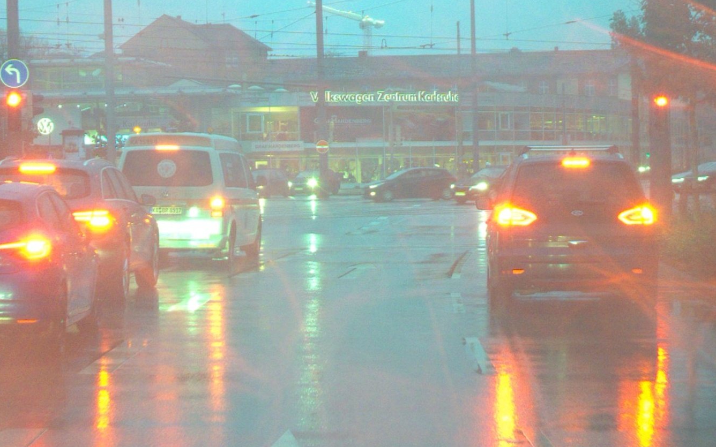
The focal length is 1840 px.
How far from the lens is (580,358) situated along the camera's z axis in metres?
19.3

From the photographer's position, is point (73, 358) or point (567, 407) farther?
point (567, 407)

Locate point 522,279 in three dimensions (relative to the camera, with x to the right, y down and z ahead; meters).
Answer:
(1.74, 0.59, 19.43)

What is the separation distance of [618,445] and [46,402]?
7143 mm

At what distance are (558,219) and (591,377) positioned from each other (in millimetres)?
1689

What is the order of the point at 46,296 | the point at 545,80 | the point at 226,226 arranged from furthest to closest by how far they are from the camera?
1. the point at 226,226
2. the point at 545,80
3. the point at 46,296

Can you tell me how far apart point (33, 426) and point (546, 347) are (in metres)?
6.88

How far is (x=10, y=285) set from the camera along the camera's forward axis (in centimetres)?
1424

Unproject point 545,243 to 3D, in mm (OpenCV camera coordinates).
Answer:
(1976, 206, 19386)

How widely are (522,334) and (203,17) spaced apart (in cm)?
2118

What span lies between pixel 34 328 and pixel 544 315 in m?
6.81

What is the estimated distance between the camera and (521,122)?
19.3 m

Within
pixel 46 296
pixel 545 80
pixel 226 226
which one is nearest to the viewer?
pixel 46 296

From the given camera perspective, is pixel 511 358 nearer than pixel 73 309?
No

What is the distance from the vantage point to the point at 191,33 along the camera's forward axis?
129 feet

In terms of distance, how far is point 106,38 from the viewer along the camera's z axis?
39181 millimetres

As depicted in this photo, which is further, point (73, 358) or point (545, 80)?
point (545, 80)

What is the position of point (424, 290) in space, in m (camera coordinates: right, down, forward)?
(0.70, 0.71, 19.59)

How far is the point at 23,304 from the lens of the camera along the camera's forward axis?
46.9 ft

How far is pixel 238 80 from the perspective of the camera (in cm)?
3938

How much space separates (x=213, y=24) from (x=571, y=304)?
21.2 metres

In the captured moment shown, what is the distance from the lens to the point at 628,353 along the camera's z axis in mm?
19286

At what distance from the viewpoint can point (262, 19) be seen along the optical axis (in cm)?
3912
